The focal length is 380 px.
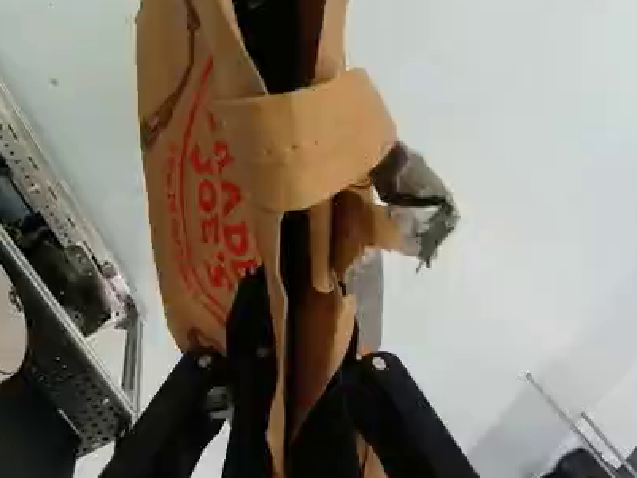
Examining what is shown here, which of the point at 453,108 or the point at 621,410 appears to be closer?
the point at 453,108

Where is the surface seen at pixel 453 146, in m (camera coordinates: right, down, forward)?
(0.310, -0.214, 0.887)

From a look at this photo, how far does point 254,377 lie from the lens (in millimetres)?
123

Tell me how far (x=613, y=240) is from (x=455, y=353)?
630mm

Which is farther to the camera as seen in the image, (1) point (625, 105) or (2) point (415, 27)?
(1) point (625, 105)

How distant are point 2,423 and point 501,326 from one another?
1.215 meters

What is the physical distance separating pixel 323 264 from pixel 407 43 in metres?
0.774

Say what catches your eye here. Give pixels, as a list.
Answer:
- paper strap [308, 138]

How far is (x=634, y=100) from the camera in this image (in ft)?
3.429

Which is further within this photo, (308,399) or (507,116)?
(507,116)

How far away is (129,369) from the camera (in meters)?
0.536

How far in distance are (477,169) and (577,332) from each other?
0.821 metres

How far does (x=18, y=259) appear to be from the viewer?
355 millimetres

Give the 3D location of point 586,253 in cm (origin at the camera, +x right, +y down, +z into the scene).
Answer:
(82.0, 4.1, 122.7)

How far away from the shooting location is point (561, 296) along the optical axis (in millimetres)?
1265

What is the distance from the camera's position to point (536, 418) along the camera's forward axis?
4.904 feet

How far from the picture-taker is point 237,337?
12.8 centimetres

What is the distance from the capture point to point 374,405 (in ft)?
0.414
